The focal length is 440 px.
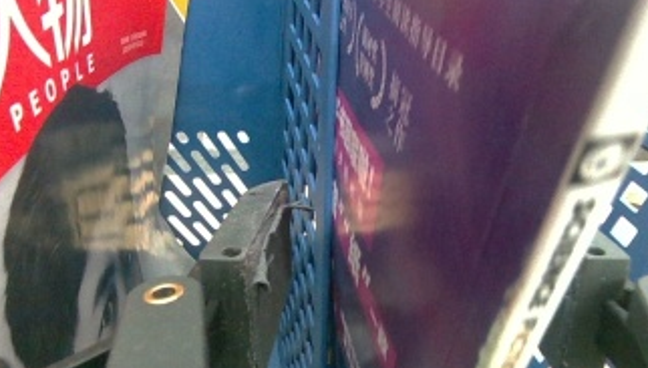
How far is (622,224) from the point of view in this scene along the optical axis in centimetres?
21.5

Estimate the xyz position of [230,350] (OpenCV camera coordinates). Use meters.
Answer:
(-0.017, 0.030, 0.078)

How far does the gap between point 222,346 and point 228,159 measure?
0.615 feet

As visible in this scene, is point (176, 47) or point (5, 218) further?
point (176, 47)

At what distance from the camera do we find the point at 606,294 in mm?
72

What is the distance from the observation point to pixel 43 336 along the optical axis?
115mm

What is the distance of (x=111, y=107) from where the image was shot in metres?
0.166

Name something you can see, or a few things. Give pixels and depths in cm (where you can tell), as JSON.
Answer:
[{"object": "rack divider", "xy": [308, 149], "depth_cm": 17.0}, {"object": "magazine", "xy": [445, 200]}]

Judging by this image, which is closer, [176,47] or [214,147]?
[176,47]

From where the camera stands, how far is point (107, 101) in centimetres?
16.3

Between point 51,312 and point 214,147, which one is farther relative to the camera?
point 214,147

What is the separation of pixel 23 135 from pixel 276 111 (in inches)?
5.84

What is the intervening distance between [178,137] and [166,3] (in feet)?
0.242

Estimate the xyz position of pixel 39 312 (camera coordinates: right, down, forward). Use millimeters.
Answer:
(-71, 32, 113)

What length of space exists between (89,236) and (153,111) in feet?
0.270

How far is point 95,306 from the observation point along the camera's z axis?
151 mm

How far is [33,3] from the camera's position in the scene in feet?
0.360

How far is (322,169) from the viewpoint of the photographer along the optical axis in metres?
0.149
